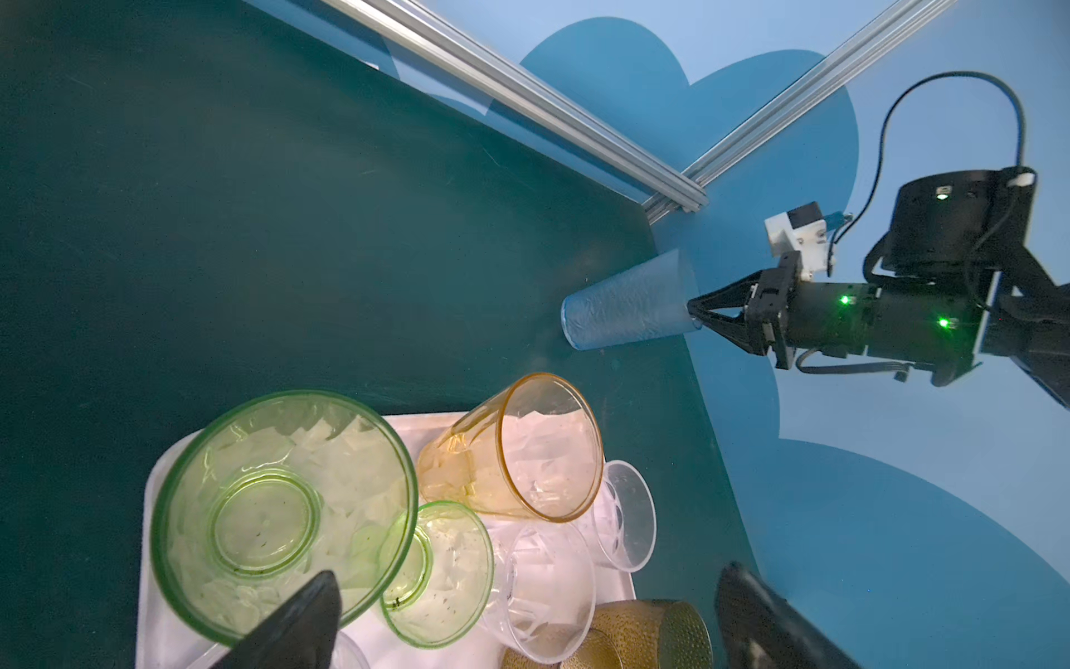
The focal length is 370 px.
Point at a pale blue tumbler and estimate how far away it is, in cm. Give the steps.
Pixel: (633, 308)
Edge pixels: (622, 272), (636, 341)
Apparent size = sqrt((636 - 622)^2 + (341 - 272)^2) = 70 px
Actual size: about 7.3 cm
Distance from the camera = focal length * actual size / apparent size = 370 * 7.3 / 70 = 38.6 cm
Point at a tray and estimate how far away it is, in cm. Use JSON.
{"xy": [169, 644], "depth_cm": 19.3}
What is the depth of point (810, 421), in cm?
56.6
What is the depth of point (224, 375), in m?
0.240
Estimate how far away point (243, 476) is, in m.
0.139
